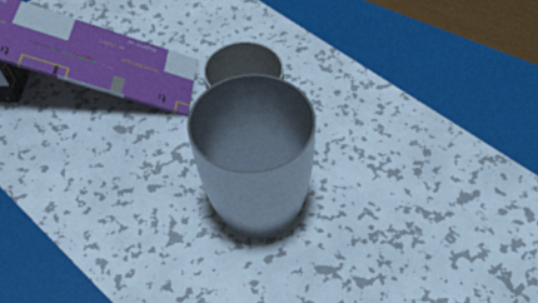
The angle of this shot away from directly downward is 37 deg.
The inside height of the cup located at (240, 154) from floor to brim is 10 cm.
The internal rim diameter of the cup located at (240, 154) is 8 cm.
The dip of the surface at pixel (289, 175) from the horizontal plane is 89 deg.
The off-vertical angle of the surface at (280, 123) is 4 deg.
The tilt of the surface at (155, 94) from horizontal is 24 deg.
